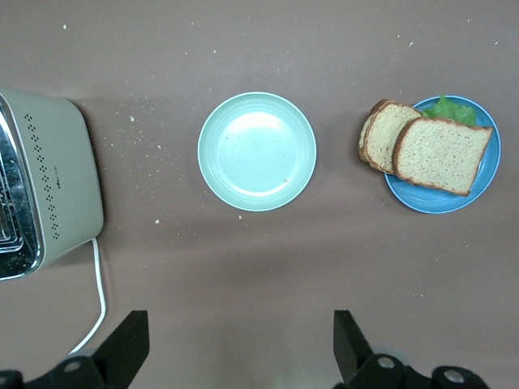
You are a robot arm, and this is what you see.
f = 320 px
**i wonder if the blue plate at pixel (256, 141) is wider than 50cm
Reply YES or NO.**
NO

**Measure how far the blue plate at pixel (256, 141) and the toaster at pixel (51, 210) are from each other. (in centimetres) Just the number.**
31.9

